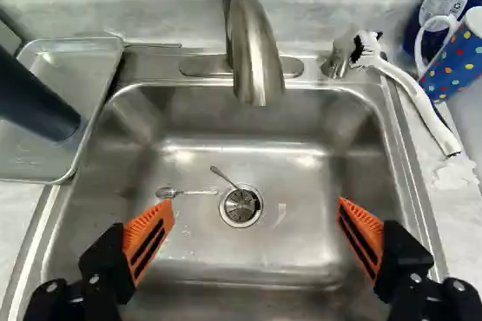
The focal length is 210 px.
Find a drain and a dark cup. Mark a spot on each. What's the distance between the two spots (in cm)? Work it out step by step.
Drain: pixel (240, 208), depth ≈ 49.5 cm
Dark cup: pixel (23, 95), depth ≈ 27.4 cm
Offset across the image ≈ 34.9 cm
Depth offset = 49.5 - 27.4 = 22.1 cm
Straight-line distance = √(offset across the image² + depth offset²) = √(34.9² + 22.1²) = 41.3 cm
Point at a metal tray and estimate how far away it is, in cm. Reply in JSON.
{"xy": [77, 68], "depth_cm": 43.7}
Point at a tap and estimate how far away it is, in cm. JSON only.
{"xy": [251, 49], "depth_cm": 18.5}
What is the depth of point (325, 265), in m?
0.43
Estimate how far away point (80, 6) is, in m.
0.41
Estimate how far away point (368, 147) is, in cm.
40.0
